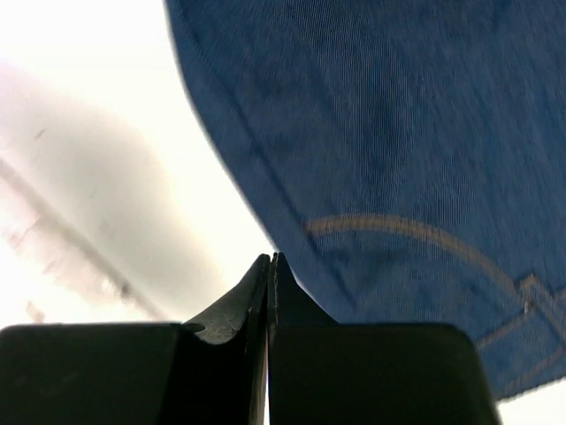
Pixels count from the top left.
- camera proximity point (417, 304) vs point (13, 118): point (13, 118)
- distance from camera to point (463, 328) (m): 0.213
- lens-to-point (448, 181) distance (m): 0.182
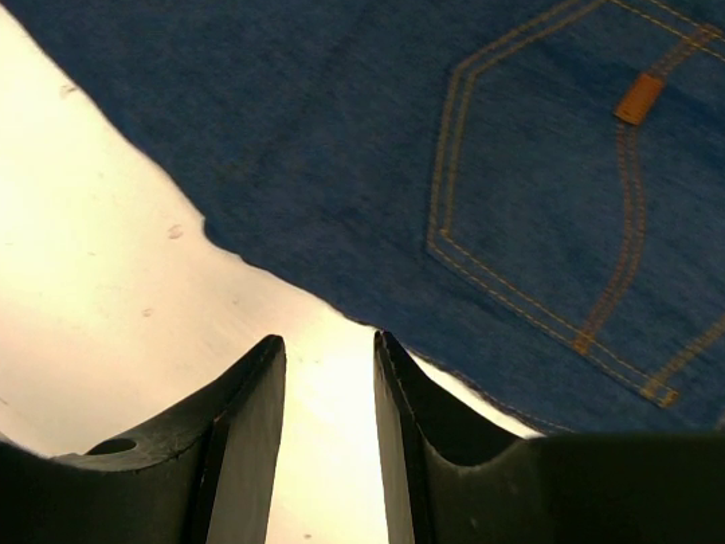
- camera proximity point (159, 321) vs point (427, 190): point (427, 190)
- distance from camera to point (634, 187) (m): 0.212
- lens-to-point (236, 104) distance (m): 0.238
